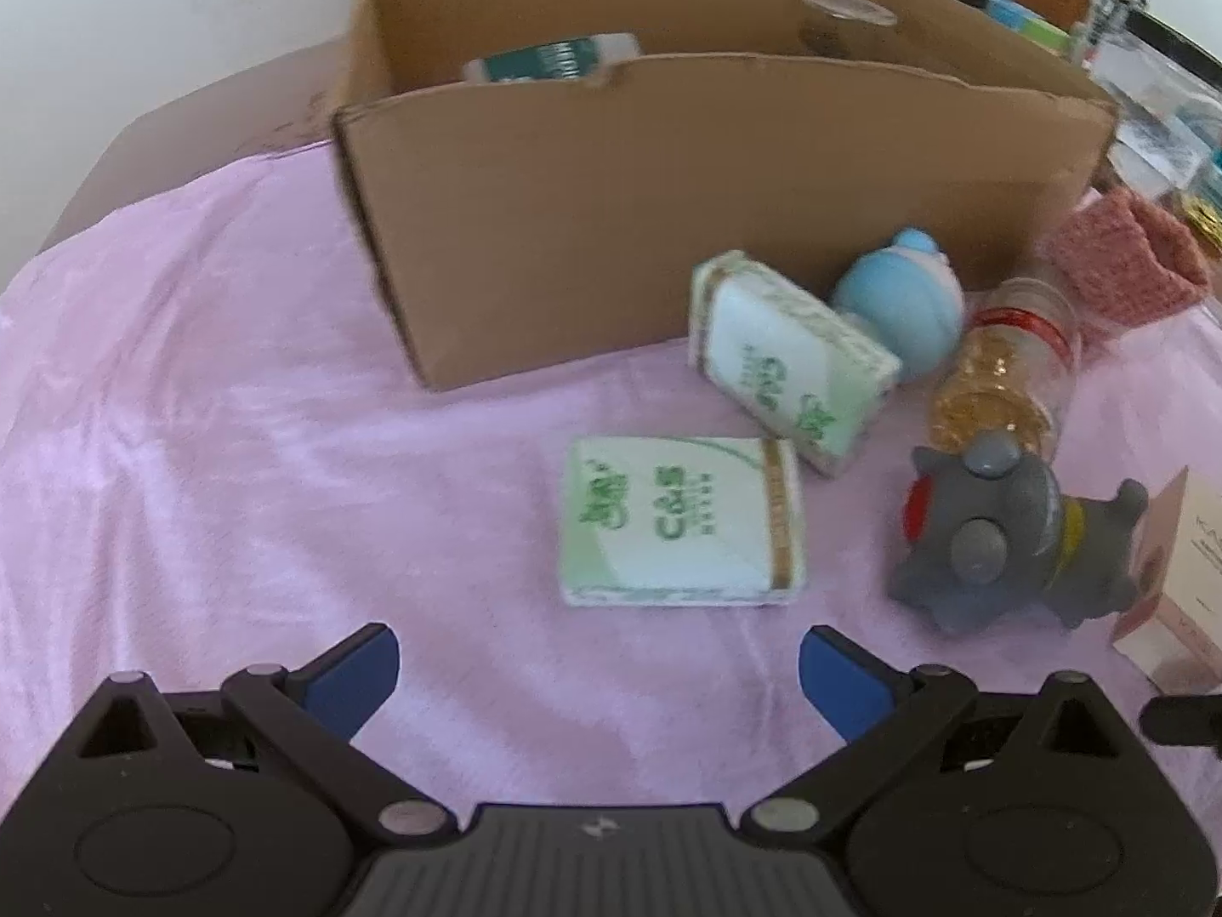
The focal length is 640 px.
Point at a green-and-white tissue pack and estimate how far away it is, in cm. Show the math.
Location: (665, 521)
Edge pixels: (561, 521), (803, 521)
Size in the image = 803 - 561 = 242 px
Real size ≈ 6.2 cm
Depth = focal length * real size / size in the image = 640 * 6.2 / 242 = 16.4 cm
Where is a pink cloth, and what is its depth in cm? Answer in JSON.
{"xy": [197, 467], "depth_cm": 19.3}
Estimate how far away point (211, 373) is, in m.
0.22
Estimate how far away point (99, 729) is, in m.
0.07
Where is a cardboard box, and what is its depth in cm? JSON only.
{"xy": [537, 221], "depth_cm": 16.0}
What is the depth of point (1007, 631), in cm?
15.5
